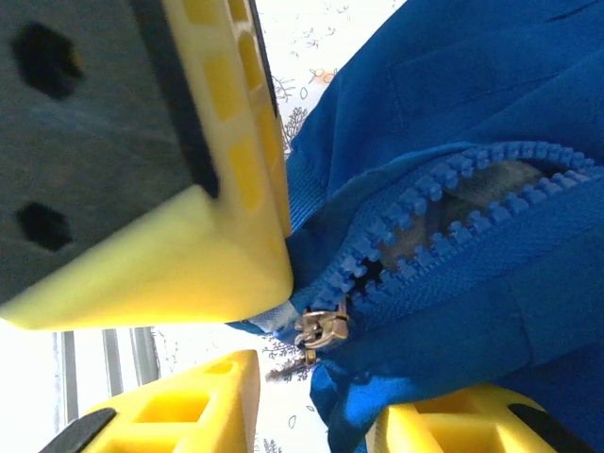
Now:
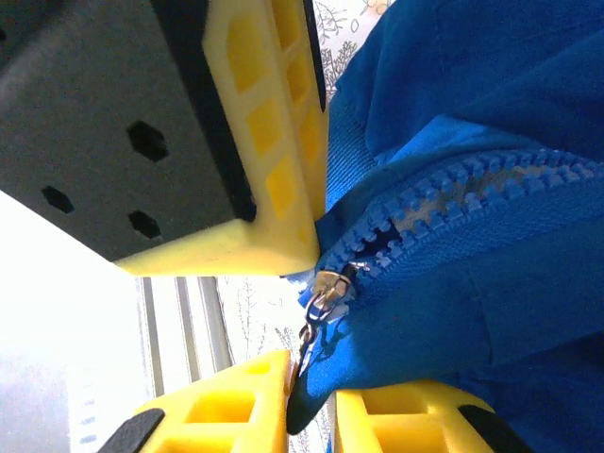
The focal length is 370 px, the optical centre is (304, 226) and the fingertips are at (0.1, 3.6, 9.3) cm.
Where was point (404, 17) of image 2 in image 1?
[357, 76]
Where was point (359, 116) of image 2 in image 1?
[319, 174]
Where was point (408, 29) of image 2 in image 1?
[363, 87]
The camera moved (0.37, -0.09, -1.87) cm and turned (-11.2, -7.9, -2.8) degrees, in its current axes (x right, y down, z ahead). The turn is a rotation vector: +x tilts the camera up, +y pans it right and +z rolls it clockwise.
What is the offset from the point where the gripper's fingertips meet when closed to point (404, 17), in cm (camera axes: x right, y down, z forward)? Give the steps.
In image 1: (357, 76)
Lens distortion: small
Corrected for the turn = (357, 76) rotated by (11.2, 7.9, 2.8) degrees = (430, -19)
Parallax in y = -19 - 17 = -36 px
Pixels from centre = -19 - 226 = -245 px
Depth = (focal length * move down - pixels from centre * move ahead) / parallax = (370 * (-0.09) - (-245) * (-1.87)) / (-36) = (-33.3 - 458.15) / (-36) = -491.45 / (-36) = 13.7 cm
Right of the camera = (x - centre x) * depth / focal length = (404 - 304) * 13.7 / 370 = 3.7 cm
Down from the camera = (y - centre y) * depth / focal length = (17 - 226) * 13.7 / 370 = -7.7 cm
Offset = (right, down, depth) - fingertips = (3.7, -7.7, 13.7) - (0.1, 3.6, 9.3) = (3.6, -11.3, 4.4) cm
If I closed now, would that point be between the fingertips? no
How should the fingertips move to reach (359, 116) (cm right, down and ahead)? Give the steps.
In image 1: (319, 174)
Lens distortion: small
Corrected for the turn = (319, 174) rotated by (11.2, 7.9, 2.8) degrees = (377, 98)
Parallax in x = 377 - 359 = 18 px
Pixels from centre = 377 - 304 = 73 px
Depth = (focal length * move right - pixels from centre * move ahead) / parallax = (370 * 0.37 - 73 * (-1.87)) / 18 = (136.9 - (-136.51)) / 18 = 273.41 / 18 = 15.2 cm
Right of the camera = (x - centre x) * depth / focal length = (359 - 304) * 15.2 / 370 = 2.3 cm
Down from the camera = (y - centre y) * depth / focal length = (116 - 226) * 15.2 / 370 = -4.5 cm
Offset = (right, down, depth) - fingertips = (2.3, -4.5, 15.2) - (0.1, 3.6, 9.3) = (2.2, -8.1, 5.9) cm
If I closed now, would that point be between the fingertips? no
